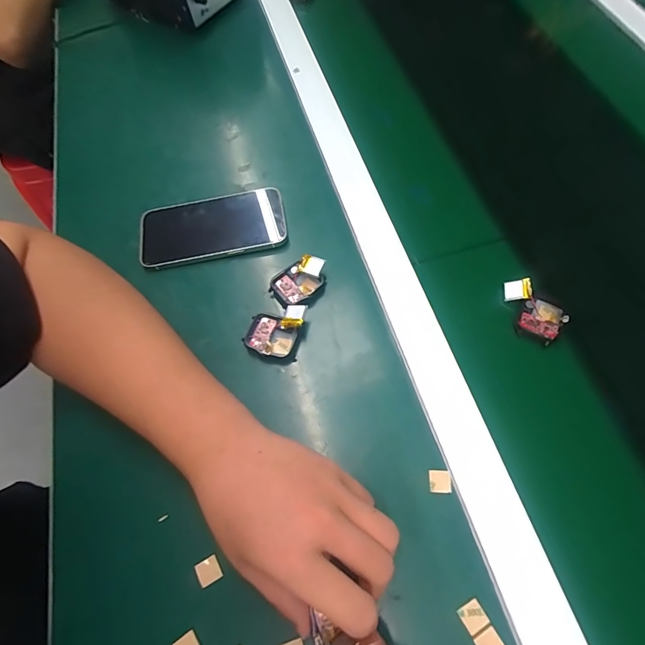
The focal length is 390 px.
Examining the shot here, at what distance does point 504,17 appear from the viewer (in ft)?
4.110

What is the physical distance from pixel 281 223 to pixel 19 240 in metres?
0.213

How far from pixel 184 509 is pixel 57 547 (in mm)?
95

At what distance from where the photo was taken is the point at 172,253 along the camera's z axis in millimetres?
375

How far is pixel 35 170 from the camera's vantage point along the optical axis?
0.958 metres

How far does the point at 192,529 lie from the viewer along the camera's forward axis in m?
0.285

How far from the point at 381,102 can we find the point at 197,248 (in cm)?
129.6

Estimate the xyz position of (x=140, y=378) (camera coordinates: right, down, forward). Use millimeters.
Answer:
(-126, 39, 268)

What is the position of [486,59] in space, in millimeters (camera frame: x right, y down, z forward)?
(593, -953, 1401)

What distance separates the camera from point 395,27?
4.673 ft

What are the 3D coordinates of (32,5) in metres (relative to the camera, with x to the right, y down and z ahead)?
(-0.441, -0.483, 0.590)

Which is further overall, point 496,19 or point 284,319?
point 496,19

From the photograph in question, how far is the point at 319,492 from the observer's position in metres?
0.232

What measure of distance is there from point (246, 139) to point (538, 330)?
14.74 inches

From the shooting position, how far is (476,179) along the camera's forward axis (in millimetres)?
1753

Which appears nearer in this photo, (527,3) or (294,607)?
(294,607)

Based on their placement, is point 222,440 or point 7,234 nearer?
point 222,440

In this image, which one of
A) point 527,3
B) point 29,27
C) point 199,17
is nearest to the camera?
point 199,17

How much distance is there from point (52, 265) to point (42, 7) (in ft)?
1.899

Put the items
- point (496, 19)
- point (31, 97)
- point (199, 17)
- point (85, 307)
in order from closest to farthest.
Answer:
point (85, 307)
point (199, 17)
point (31, 97)
point (496, 19)

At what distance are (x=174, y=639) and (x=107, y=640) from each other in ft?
0.147

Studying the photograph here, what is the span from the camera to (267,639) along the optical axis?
0.845 ft

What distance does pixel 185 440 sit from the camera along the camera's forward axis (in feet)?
0.830
